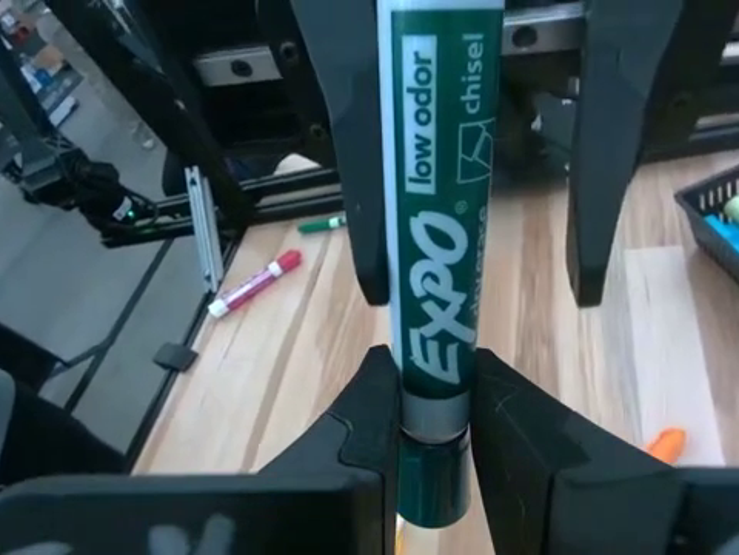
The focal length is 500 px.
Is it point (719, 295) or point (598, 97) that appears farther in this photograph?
point (719, 295)

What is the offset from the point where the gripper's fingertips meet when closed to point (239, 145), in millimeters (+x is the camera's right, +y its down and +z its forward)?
(-57, -63, 61)

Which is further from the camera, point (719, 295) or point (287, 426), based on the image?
point (287, 426)

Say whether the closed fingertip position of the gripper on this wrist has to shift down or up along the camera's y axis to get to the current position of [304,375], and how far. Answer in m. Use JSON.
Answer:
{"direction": "down", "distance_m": 0.074}

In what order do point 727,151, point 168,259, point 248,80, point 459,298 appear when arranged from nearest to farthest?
point 459,298 → point 248,80 → point 727,151 → point 168,259

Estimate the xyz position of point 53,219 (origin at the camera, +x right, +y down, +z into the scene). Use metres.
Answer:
(-1.978, -0.361, 3.150)

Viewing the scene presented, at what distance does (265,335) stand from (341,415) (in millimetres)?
473

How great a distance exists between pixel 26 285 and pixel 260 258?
8.914 ft

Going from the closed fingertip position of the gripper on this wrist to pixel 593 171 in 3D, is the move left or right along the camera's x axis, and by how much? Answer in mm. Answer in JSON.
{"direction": "right", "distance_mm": 26}

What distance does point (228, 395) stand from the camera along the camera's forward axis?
501mm

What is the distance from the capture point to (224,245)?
661mm

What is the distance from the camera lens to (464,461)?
0.10 metres

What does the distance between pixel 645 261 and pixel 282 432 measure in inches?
13.53

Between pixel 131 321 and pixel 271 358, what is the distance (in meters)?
1.85

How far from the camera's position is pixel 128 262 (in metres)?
2.45

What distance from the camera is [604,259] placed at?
0.264 feet

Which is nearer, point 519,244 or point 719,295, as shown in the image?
point 719,295

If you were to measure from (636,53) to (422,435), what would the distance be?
0.08 meters

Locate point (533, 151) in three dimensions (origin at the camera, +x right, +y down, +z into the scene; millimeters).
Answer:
(164, -125, 494)

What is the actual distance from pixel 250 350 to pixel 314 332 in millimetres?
76

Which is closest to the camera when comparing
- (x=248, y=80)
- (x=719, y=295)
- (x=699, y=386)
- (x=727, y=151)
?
(x=248, y=80)

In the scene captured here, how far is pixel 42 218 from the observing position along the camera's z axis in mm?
3233

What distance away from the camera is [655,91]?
11.6cm

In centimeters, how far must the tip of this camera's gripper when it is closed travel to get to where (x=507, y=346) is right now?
31.8

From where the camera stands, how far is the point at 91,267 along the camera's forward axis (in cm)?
256.3

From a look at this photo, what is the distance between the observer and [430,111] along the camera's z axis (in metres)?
0.07

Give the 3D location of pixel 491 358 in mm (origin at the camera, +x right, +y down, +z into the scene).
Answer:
(25, 16, 99)
